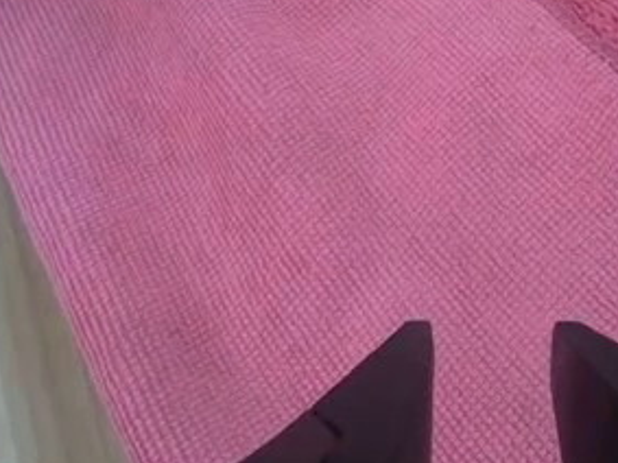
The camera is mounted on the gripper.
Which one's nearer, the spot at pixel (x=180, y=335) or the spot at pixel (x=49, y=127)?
The spot at pixel (x=180, y=335)
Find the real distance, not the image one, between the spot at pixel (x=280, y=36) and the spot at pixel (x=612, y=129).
3.6 inches
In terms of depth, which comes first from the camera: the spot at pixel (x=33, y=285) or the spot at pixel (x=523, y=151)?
The spot at pixel (x=523, y=151)
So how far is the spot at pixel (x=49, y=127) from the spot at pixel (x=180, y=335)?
2.9 inches
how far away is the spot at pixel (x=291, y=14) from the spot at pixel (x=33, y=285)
3.8 inches
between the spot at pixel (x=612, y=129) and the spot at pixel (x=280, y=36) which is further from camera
The spot at pixel (x=280, y=36)
